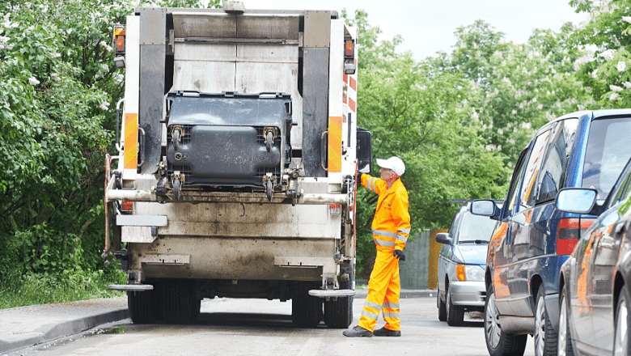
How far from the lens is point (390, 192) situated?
50.9 feet

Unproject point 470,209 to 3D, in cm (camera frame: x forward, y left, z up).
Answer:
(1237, -131, -27)

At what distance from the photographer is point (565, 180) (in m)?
8.98

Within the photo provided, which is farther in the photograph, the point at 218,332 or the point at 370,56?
the point at 370,56

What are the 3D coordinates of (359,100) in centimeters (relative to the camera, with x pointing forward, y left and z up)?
(3976, -120, 210)

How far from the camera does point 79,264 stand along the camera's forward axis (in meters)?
23.8

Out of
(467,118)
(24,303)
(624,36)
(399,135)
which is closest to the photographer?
(24,303)

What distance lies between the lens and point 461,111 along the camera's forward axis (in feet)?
136

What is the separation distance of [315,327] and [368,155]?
2.17m

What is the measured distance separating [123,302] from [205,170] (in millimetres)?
8132

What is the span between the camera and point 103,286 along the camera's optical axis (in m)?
24.4

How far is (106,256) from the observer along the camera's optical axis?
14399mm

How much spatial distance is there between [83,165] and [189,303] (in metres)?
3.64

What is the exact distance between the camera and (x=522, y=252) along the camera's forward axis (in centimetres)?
1005

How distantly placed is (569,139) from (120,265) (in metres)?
18.0

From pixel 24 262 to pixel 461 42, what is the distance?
41.9 m

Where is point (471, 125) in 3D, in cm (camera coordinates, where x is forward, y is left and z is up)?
(4691, -500, 168)

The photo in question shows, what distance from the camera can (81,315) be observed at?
1623cm

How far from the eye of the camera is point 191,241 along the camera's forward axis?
14.7 metres

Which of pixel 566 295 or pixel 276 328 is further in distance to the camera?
pixel 276 328

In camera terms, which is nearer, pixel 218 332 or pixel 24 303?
pixel 218 332

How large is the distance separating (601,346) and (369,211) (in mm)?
30955

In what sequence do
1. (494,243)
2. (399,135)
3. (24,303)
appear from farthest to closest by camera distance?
(399,135) → (24,303) → (494,243)
